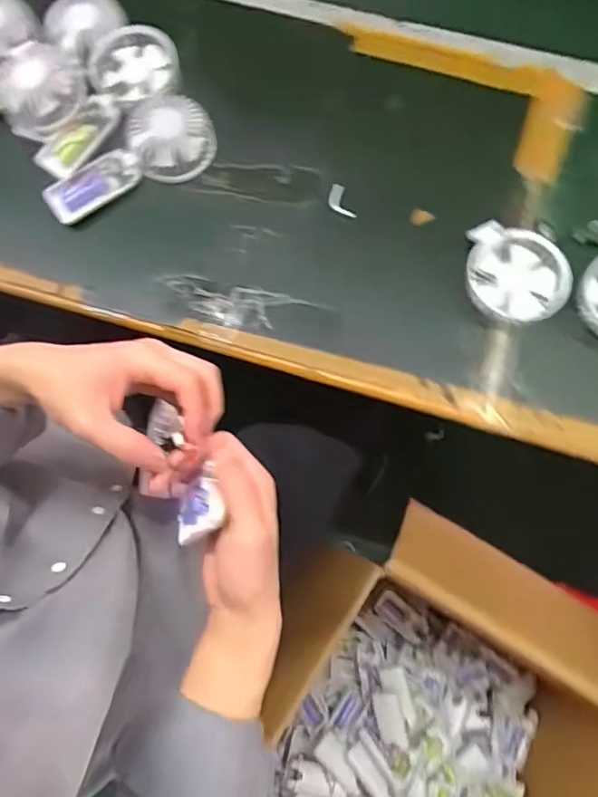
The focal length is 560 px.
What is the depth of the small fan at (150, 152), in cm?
57.1
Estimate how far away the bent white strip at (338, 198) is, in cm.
58.4
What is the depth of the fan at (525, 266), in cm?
54.6
